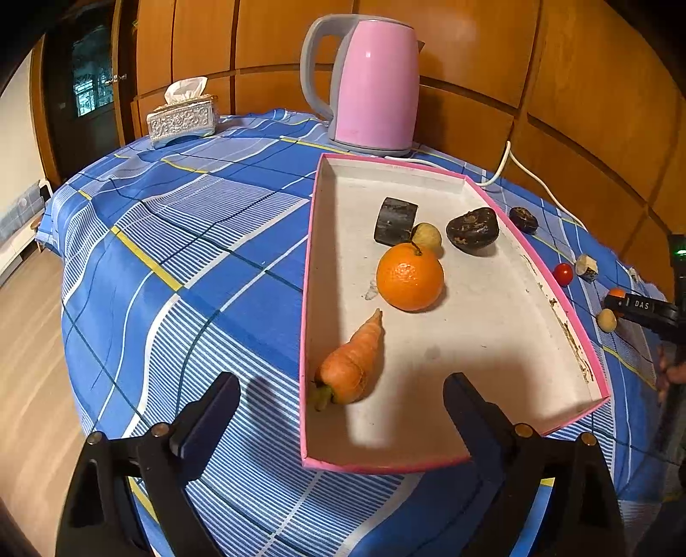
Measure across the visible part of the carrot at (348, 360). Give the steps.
Real span ~ 1.9 cm
Edges: (337, 348), (367, 379)
Apparent span = sqrt((367 - 337)**2 + (379 - 348)**2) = 43 px
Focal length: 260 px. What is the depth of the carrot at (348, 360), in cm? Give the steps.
Depth = focal length * real span / apparent span = 260 * 1.9 / 43 = 11.5 cm
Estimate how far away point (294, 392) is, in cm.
12.4
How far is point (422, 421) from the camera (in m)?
0.115
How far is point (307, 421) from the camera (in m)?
0.089
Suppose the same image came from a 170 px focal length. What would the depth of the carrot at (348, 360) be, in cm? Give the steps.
Depth = focal length * real span / apparent span = 170 * 1.9 / 43 = 7.5 cm
